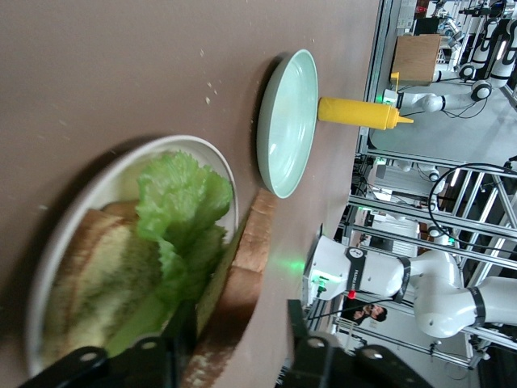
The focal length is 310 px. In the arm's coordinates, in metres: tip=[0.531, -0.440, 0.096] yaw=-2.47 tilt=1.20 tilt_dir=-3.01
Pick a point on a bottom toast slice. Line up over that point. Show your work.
Bottom toast slice: pixel (97, 276)
Where the gripper would land: (125, 271)
Gap right in the image ≈ -0.015 m
Gap up in the image ≈ 0.011 m
Image right, in the arm's axes = (cos(yaw), sin(yaw)) = (cos(-2.47), sin(-2.47)) = (-0.783, -0.622)
Image up, in the arm's axes = (-sin(yaw), cos(yaw)) = (0.622, -0.783)
Move = gap right × image right + gap up × image up = -0.015 × (-0.783, -0.622) + 0.011 × (0.622, -0.783) = (0.019, 0.001) m
Goal = tip + move = (0.531, -0.440) + (0.019, 0.001) = (0.550, -0.439) m
Distance to move = √(0.019² + 0.001²) = 0.019 m
Lined up before the move (within 0.02 m)? 0.019 < 0.02, so yes
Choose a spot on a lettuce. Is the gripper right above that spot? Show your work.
Lettuce: pixel (182, 210)
Where the gripper would land: (125, 271)
Gap right in the image ≈ 0.040 m
Gap up in the image ≈ 0.024 m
Image right, in the arm's axes = (cos(yaw), sin(yaw)) = (cos(-2.47), sin(-2.47)) = (-0.783, -0.622)
Image up, in the arm's axes = (-sin(yaw), cos(yaw)) = (0.622, -0.783)
Move = gap right × image right + gap up × image up = 0.040 × (-0.783, -0.622) + 0.024 × (0.622, -0.783) = (-0.016, -0.044) m
Goal = tip + move = (0.531, -0.440) + (-0.016, -0.044) = (0.515, -0.484) m
Distance to move = √((-0.016)² + (-0.044)²) = 0.047 m
Lined up (within 0.02 m)? 0.047 ≥ 0.02, so no
